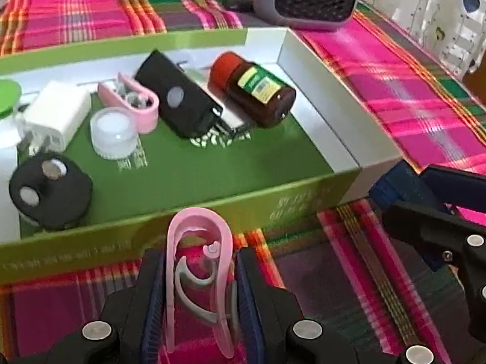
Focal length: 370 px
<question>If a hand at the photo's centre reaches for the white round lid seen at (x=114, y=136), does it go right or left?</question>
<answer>left</answer>
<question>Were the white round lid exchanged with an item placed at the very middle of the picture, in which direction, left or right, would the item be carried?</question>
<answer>left</answer>
